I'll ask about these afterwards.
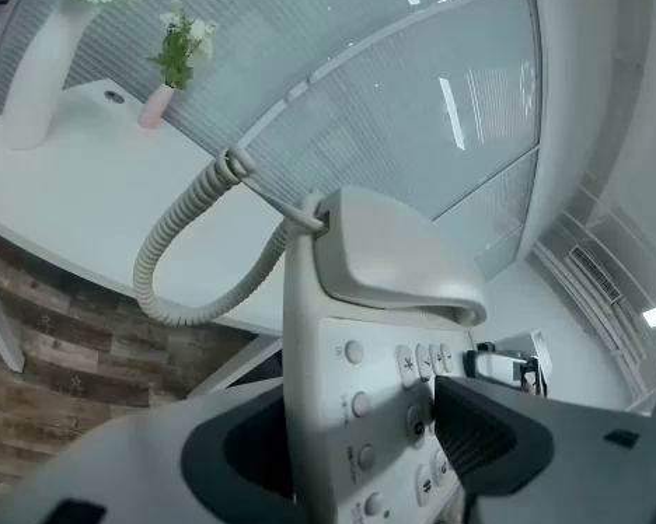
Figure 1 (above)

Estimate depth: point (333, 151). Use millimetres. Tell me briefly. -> It's 823 millimetres away.
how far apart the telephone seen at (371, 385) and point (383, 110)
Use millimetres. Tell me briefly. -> Roughly 956 millimetres in a straight line.
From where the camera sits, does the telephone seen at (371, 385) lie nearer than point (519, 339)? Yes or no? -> Yes.
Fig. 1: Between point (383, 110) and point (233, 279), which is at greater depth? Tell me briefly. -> point (383, 110)
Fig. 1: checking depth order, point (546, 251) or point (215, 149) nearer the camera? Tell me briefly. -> It's point (215, 149).
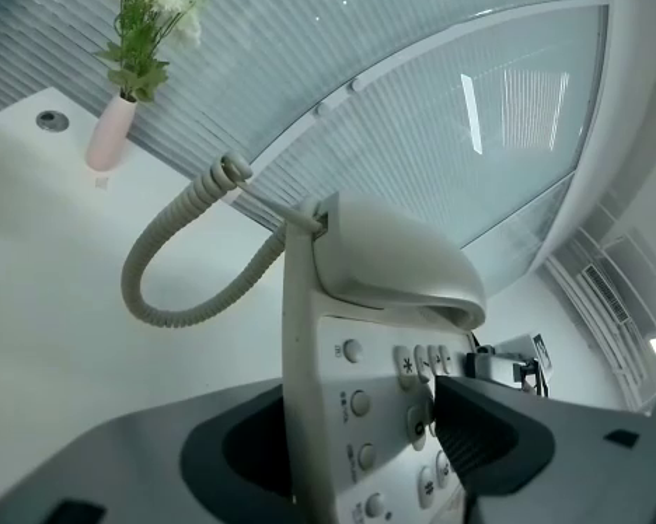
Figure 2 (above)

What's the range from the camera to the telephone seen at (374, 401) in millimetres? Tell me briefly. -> That's 63 millimetres.
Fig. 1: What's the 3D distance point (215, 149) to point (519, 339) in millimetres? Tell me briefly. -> 957 millimetres
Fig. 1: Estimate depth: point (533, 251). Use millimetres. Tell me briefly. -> Maybe 2277 millimetres.
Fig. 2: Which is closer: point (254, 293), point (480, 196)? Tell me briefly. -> Point (254, 293).
